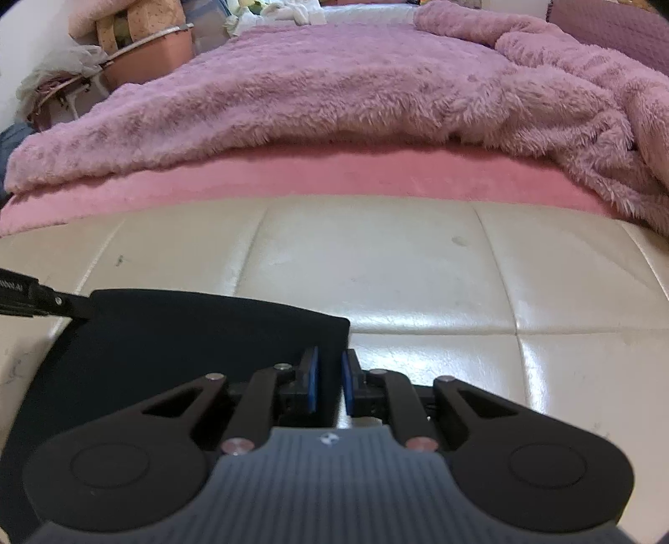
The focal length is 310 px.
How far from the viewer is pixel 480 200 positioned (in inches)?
10.82

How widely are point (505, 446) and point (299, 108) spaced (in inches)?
13.51

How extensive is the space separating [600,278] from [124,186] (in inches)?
22.25

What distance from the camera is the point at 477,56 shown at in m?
0.60

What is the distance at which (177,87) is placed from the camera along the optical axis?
13.35 inches

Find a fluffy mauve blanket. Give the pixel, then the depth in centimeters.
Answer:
(335, 92), 29.8 centimeters

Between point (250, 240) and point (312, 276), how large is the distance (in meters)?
0.07

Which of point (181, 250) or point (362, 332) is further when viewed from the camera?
point (181, 250)

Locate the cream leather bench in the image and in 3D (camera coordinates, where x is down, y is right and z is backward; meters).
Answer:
(418,272), at (-0.006, 0.061, -0.215)

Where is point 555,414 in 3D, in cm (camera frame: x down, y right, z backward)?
(7.7, 12.9, -13.4)

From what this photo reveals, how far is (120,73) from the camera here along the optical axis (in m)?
1.26

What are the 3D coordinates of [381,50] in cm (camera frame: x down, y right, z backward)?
(-52.4, 11.4, -56.4)

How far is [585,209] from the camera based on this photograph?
0.26 m

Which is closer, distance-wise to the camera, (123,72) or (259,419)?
(259,419)

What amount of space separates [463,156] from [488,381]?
255 mm

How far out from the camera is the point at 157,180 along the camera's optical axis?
35.4 centimetres

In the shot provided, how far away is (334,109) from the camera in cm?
29.9

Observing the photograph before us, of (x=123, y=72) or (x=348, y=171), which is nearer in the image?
(x=348, y=171)

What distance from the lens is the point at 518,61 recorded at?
0.54 meters
